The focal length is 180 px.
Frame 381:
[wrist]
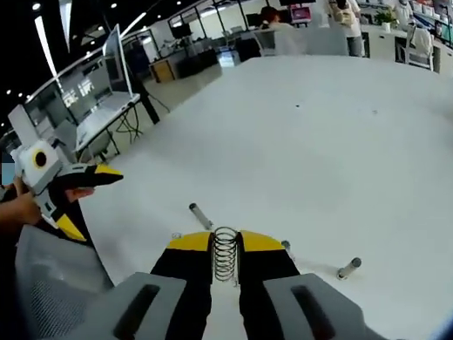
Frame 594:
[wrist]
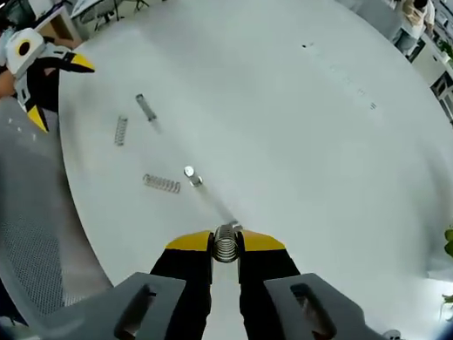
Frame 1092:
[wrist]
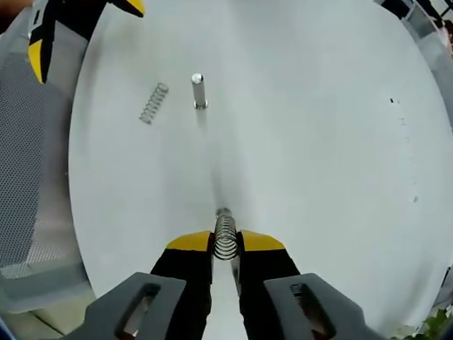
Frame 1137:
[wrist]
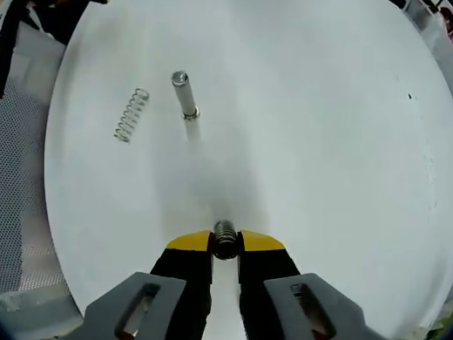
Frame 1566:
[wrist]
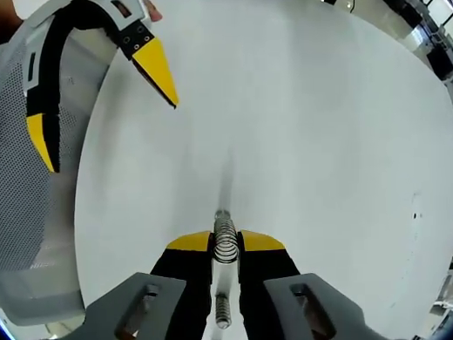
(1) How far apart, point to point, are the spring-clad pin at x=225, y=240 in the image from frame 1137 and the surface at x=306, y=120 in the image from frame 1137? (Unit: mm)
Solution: 135 mm
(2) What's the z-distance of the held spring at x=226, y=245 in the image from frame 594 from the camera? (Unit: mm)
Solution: 109 mm
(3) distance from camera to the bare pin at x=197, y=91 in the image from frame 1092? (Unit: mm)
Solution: 173 mm
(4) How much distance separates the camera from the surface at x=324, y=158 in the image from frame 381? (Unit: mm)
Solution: 309 mm
